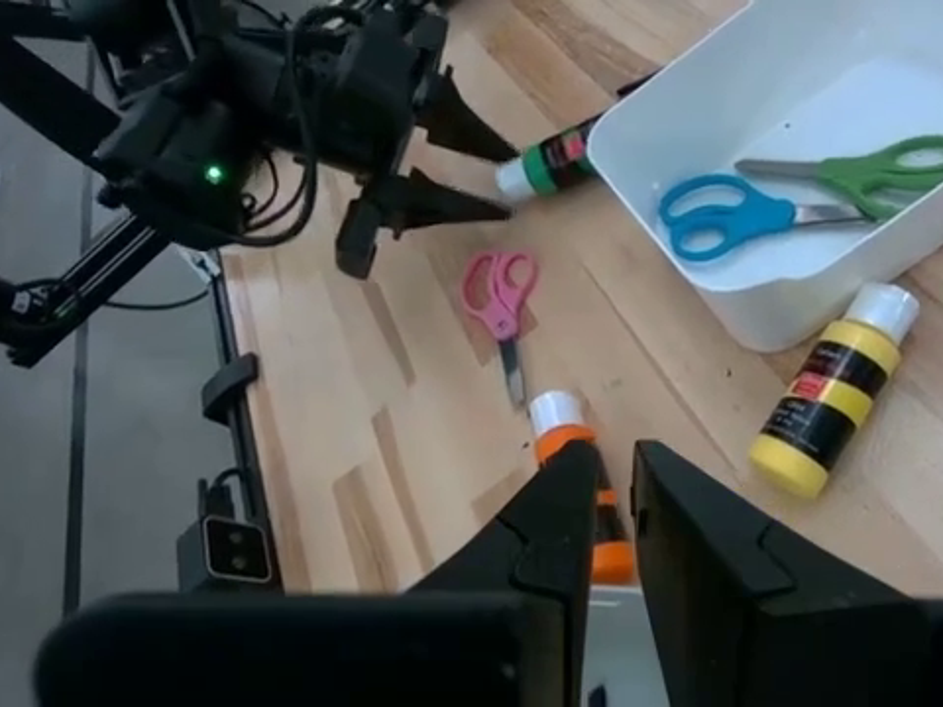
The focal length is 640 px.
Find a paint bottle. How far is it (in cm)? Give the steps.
Location: (818, 419)
Opposite edges: (776, 484), (898, 287)
Size in pixels = √((898 − 776)² + (484 − 287)²) = 232 px
Physical size ≈ 10.2 cm
Depth = focal length × physical size / size in pixels = 640 × 10.2 / 232 = 28.1 cm
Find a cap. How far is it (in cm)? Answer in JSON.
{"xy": [883, 307], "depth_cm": 27.8}
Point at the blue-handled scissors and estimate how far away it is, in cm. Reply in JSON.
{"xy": [735, 224], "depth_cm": 35.1}
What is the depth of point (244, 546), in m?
0.398
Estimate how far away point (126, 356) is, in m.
2.293
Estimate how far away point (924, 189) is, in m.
0.315
